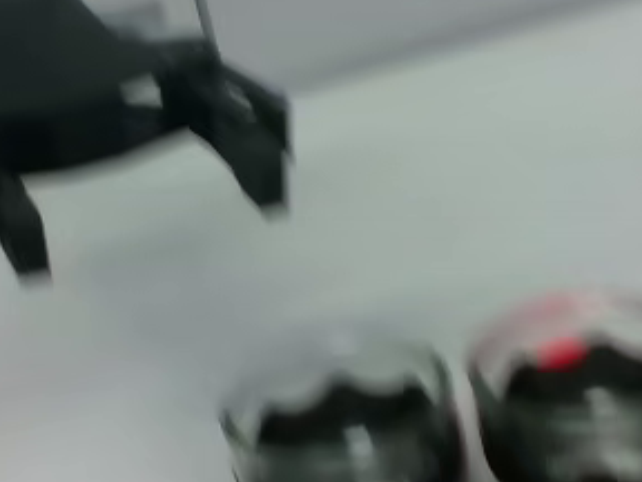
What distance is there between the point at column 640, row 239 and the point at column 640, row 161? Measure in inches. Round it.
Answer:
3
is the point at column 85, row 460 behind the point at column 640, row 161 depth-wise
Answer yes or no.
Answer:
No
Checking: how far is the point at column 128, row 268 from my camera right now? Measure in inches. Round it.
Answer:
27
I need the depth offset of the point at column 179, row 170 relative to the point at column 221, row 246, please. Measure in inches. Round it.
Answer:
5
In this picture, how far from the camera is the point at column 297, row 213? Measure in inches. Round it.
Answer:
28
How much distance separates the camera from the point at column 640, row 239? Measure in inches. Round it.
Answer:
24
